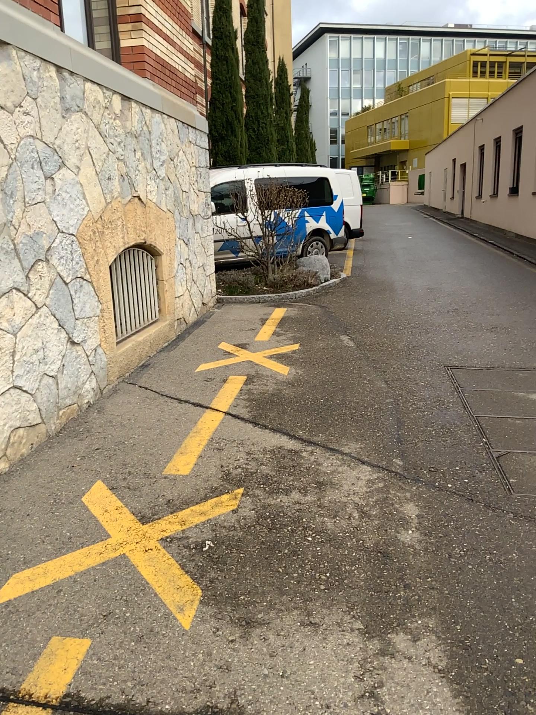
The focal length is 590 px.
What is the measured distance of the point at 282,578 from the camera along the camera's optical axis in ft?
7.72

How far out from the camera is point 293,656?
1.97 metres

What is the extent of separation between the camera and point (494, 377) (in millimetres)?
4734

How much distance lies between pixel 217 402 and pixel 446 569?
224 cm

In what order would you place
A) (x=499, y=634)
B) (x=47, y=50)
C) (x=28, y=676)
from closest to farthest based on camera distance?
1. (x=28, y=676)
2. (x=499, y=634)
3. (x=47, y=50)

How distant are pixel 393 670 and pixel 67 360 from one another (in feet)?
9.09

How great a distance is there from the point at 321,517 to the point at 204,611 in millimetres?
790

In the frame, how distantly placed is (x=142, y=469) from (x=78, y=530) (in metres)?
0.64

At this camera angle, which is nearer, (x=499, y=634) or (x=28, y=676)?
(x=28, y=676)

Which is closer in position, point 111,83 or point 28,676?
point 28,676

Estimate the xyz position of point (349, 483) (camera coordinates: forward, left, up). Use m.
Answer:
(3.10, -0.43, -0.70)

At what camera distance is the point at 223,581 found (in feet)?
7.68

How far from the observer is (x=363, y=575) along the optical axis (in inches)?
92.8

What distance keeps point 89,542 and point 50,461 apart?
961 millimetres

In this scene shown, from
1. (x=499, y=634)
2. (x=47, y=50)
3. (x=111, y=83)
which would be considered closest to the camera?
(x=499, y=634)

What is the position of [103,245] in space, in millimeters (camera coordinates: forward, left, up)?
(4438, 1222, 775)

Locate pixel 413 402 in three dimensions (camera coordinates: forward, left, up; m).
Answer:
(4.25, -1.05, -0.38)

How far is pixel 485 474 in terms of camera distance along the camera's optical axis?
320 cm

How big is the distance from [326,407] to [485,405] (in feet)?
3.68

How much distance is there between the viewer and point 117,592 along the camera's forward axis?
2.28m

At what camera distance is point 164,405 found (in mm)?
4254

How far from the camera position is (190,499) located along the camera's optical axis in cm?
296

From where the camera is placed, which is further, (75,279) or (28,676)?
(75,279)
